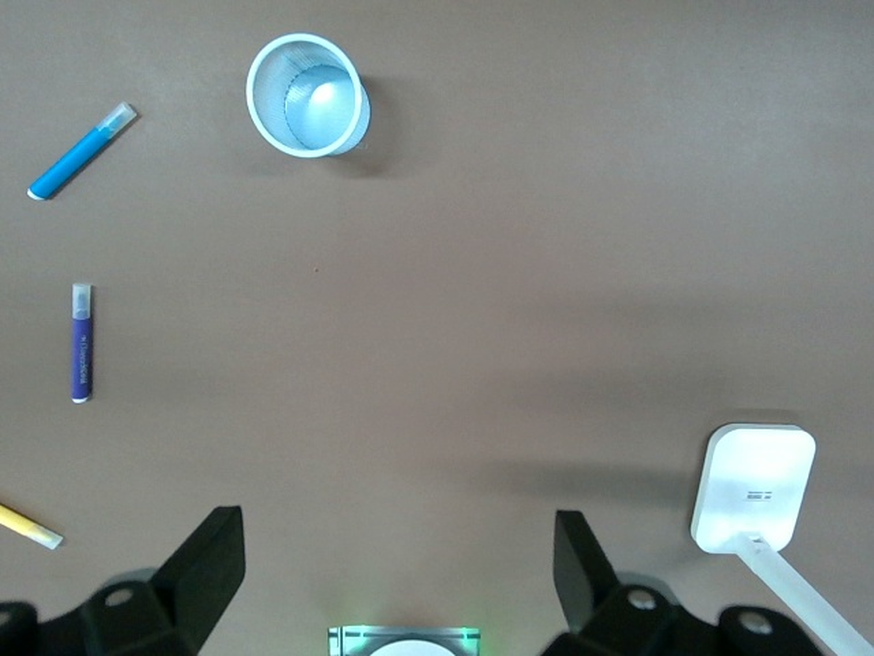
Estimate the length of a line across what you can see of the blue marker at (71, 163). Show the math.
True span ≈ 13.2 cm
Edge pixels: (33, 198), (132, 108)
Span in the image = √((132 − 33)² + (198 − 108)²) = 134 px
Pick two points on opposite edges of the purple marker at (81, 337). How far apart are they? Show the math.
True span ≈ 13.0 cm
Edge pixels: (81, 284), (81, 402)
Span in the image = 402 − 284 = 118 px
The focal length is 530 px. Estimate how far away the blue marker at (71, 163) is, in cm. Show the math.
Distance from the camera = focal length × true span / span in the image = 530 × 13.2 / 134 = 52.2 cm
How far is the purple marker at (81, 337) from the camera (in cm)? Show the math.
Distance from the camera = focal length × true span / span in the image = 530 × 13.0 / 118 = 58.4 cm
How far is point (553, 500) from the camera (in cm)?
62.1
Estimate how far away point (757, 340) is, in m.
0.568
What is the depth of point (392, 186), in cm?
51.9
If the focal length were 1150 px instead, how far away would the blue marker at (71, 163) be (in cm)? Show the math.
Distance from the camera = focal length × true span / span in the image = 1150 × 13.2 / 134 = 113.3 cm
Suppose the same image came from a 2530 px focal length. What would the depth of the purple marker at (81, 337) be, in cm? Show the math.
Distance from the camera = focal length × true span / span in the image = 2530 × 13.0 / 118 = 278.7 cm
